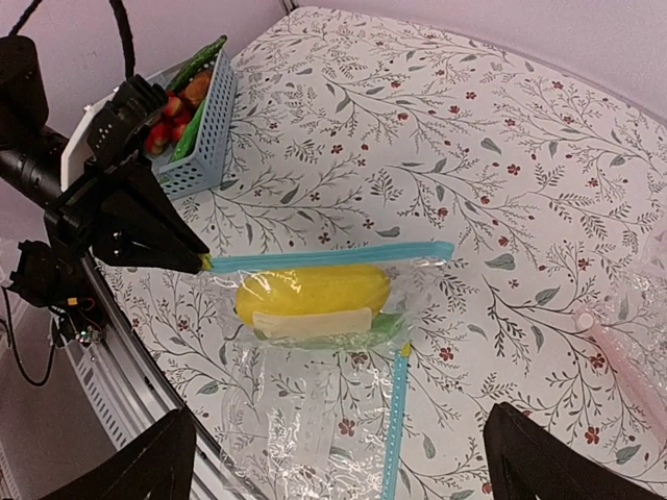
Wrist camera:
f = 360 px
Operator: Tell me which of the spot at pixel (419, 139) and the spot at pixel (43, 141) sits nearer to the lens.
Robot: The spot at pixel (43, 141).
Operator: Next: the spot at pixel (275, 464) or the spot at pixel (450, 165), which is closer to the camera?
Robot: The spot at pixel (275, 464).
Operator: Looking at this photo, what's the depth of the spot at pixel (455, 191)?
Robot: Approx. 15.8 in.
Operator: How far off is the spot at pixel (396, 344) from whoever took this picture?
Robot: Approx. 13.4 in.
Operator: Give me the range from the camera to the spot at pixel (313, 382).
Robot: Approx. 13.9 in.
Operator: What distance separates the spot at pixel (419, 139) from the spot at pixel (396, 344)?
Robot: Approx. 10.5 in.
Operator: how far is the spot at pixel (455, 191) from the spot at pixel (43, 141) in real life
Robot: Approx. 16.3 in.
